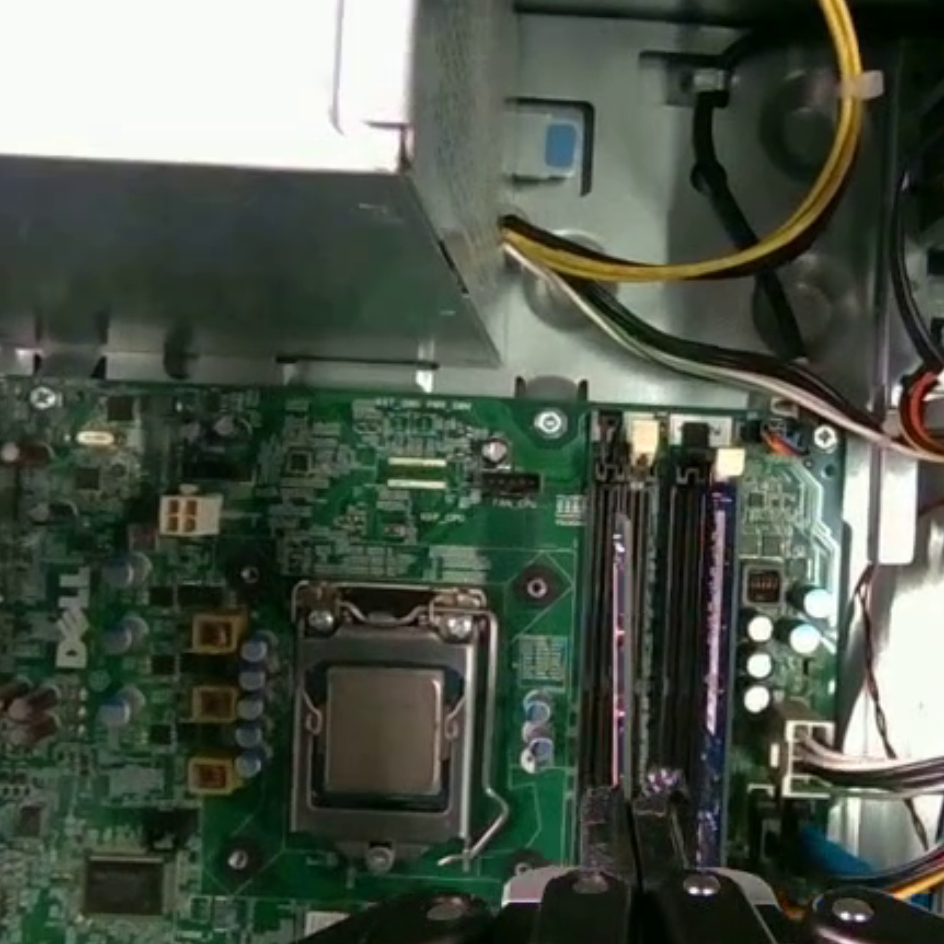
Compute the real length of the CPU socket at column 395, row 660. Report lengths in millimeters. Number only.
Answer:
70
Wider than 65 millimetres? I mean the CPU socket at column 395, row 660. Yes or no?
Answer:
no
